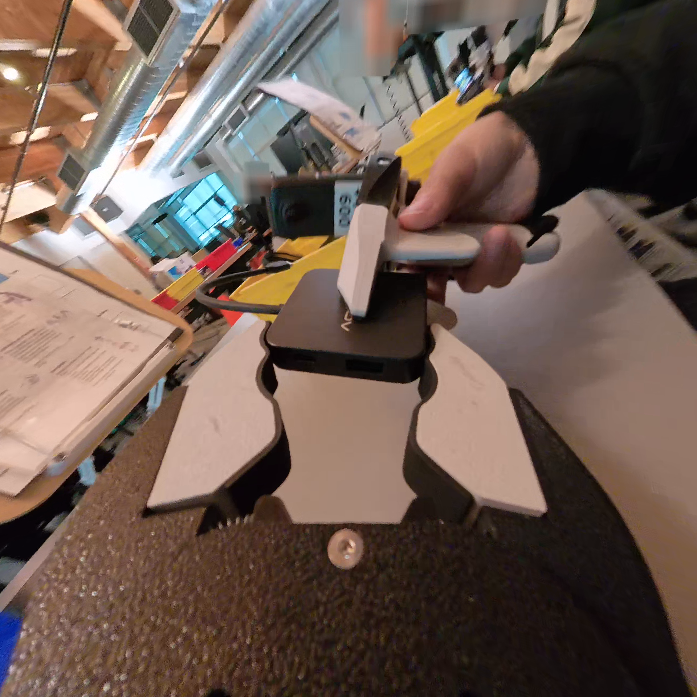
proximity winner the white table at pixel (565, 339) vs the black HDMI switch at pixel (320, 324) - the black HDMI switch
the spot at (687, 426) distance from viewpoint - 137 mm
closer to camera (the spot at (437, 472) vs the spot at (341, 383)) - the spot at (437, 472)
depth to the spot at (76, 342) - 417 mm
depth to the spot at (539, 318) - 231 mm
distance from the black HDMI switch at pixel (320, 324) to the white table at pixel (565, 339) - 187 mm
